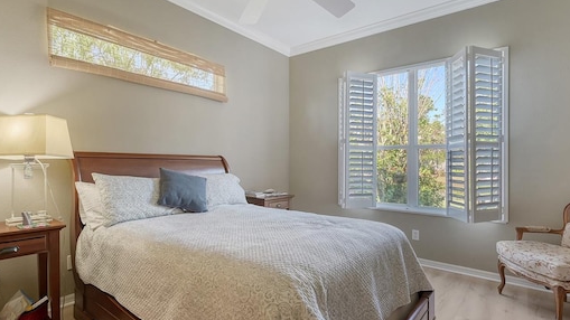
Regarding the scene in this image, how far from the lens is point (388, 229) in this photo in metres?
2.05

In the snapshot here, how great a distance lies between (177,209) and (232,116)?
1.68 meters

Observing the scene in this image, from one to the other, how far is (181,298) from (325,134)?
3353mm

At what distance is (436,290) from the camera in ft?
9.77

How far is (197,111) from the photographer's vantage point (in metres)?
3.43

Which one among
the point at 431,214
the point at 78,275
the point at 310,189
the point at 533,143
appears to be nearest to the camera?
the point at 78,275

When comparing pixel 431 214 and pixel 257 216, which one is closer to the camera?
pixel 257 216

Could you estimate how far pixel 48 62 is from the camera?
2296 mm

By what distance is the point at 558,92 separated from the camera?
290 cm

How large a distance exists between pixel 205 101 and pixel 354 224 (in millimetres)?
2272

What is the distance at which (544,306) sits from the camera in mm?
2670

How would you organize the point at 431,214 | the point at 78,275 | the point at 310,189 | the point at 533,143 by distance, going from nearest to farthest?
the point at 78,275, the point at 533,143, the point at 431,214, the point at 310,189

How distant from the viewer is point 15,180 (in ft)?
7.05

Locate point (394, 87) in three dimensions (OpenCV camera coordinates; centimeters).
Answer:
(140, -93, 398)

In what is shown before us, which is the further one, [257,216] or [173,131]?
[173,131]

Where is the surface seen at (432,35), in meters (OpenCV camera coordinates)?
(1.69, -1.44, 3.56)

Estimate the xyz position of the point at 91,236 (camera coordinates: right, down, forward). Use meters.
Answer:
(-1.34, 0.53, 2.07)

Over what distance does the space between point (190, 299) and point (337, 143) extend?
3262mm

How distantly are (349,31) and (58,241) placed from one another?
12.7 feet

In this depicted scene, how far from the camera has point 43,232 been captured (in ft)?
6.23

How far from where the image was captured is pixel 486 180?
3.08 m

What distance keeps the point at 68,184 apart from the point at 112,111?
0.72 metres

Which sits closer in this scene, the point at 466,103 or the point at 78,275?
the point at 78,275
